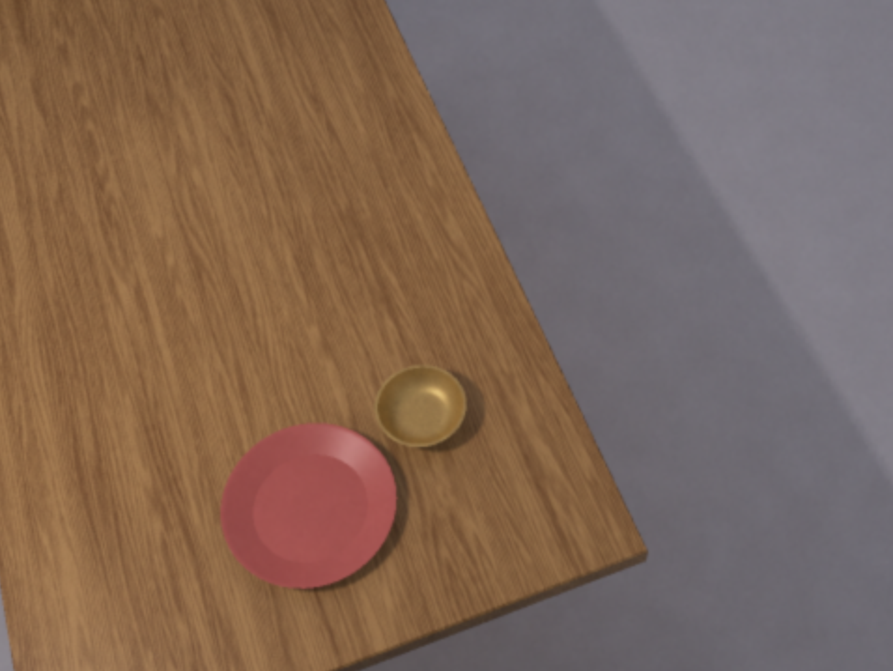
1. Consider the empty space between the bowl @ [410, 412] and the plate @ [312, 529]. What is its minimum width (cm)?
1.6 cm
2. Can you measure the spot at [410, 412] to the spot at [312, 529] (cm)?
15.3 cm
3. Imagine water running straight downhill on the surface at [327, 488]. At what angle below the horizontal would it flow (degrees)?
0 deg
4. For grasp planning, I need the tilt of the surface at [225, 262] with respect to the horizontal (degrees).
0 deg
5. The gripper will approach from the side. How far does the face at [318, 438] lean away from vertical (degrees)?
67 deg
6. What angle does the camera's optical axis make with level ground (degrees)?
59 deg
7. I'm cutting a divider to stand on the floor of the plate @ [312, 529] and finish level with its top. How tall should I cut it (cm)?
1.2 cm
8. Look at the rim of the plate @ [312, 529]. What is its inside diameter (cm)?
16.6 cm
